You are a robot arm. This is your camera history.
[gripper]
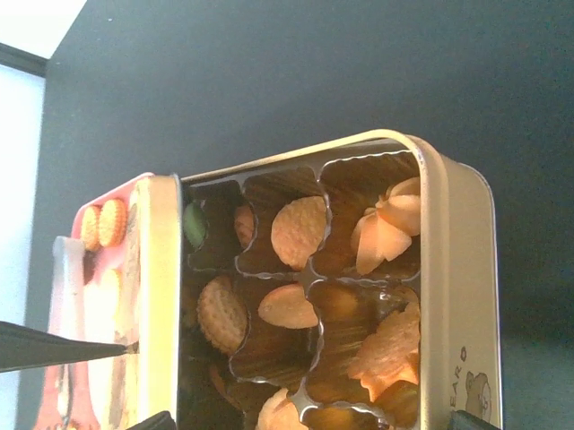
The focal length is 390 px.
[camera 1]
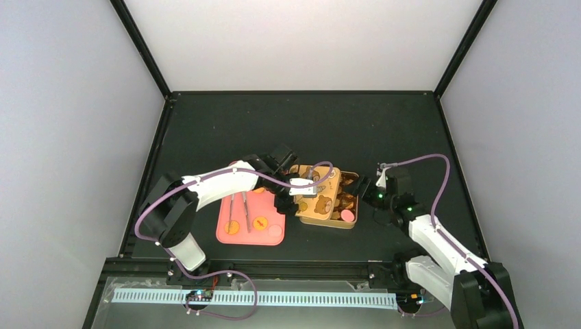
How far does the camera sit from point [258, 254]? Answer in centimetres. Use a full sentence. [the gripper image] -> Point [258, 254] appears at a camera distance of 16.8 centimetres.
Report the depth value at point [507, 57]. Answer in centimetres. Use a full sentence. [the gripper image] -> From where the picture was taken, point [507, 57] is about 14.6 centimetres away.
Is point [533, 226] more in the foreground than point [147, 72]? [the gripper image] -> yes
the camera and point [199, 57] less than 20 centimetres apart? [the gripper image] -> no
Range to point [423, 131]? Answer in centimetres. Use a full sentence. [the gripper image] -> The distance from the camera to point [423, 131] is 16.9 centimetres.
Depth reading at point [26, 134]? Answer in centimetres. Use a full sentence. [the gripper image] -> The z-distance from the camera to point [26, 134] is 77.0 centimetres.
